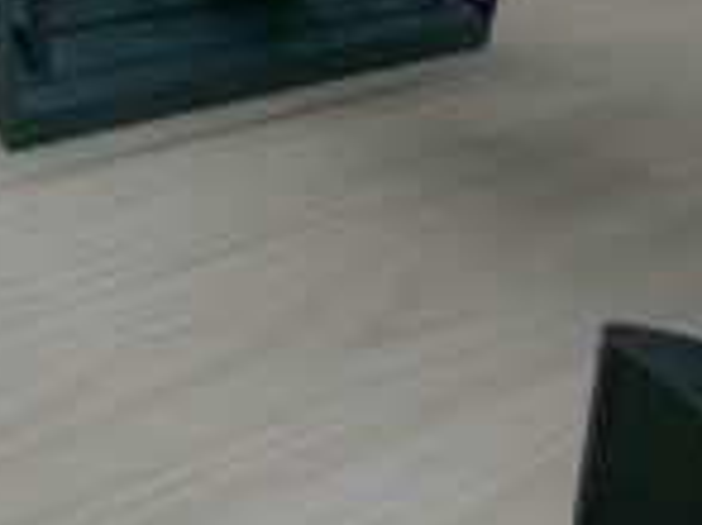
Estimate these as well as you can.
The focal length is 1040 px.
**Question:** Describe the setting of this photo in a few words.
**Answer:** A light tabletop or similar flat surface, seen close up

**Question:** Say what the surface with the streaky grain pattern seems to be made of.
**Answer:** It seems to be made of pale wood or a wood-look laminate.

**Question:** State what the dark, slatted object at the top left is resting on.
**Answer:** The light, grained surface

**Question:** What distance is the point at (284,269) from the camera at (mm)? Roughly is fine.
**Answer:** ~313 mm

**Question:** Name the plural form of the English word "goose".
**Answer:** Geese

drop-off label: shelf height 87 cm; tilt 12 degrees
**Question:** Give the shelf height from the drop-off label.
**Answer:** 87 cm

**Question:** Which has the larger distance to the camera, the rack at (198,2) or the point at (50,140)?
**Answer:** the rack at (198,2)

